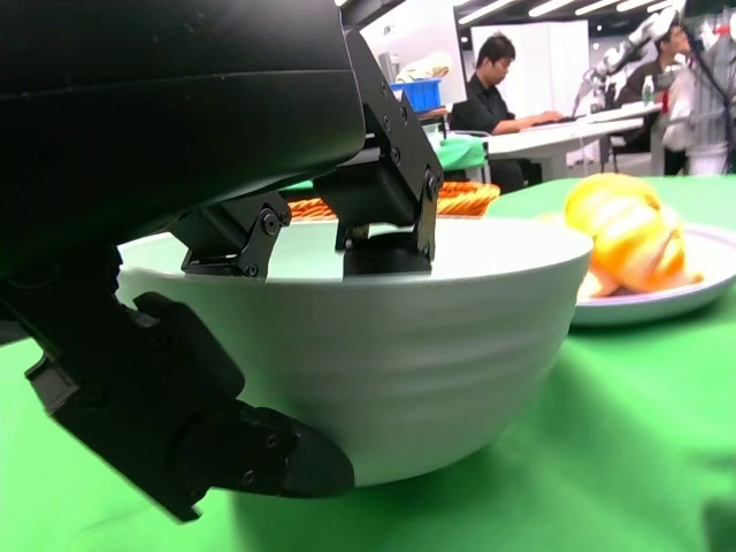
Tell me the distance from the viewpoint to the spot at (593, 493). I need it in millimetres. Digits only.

175

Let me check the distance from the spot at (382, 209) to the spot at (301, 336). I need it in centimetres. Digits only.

3.6

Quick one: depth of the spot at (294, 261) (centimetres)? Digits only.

22.2

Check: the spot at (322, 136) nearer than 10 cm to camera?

yes

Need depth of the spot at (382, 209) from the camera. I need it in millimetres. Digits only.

111

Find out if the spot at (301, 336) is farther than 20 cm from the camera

no

